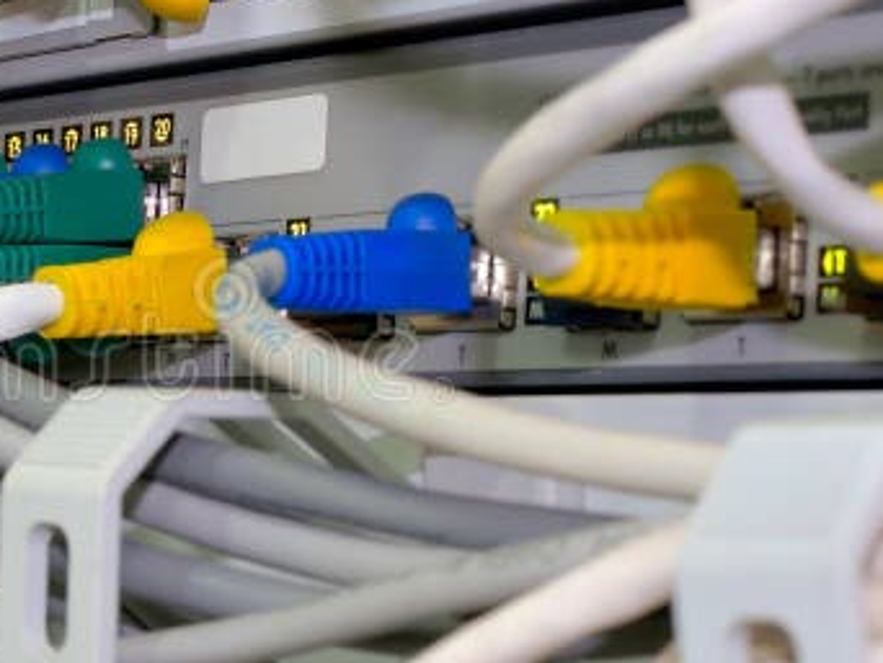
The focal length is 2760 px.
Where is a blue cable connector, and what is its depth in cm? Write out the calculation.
Position in the image: (380, 264)
Edges: (254, 254), (471, 254)
Size in the image = 471 − 254 = 217 px
Actual size ≈ 3.0 cm
Depth = focal length × actual size / size in the image = 2760 × 3.0 / 217 = 38.2 cm
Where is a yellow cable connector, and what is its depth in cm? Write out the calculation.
Position in the image: (664, 248)
Edges: (538, 279), (757, 233)
Size in the image = √((757 − 538)² + (279 − 233)²) = 224 px
Actual size ≈ 2.9 cm
Depth = focal length × actual size / size in the image = 2760 × 2.9 / 224 = 35.7 cm
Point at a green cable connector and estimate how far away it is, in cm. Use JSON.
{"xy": [65, 202], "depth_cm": 41.5}
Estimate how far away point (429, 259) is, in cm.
37.9
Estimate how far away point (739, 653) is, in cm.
27.3
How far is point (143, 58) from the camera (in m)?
0.430
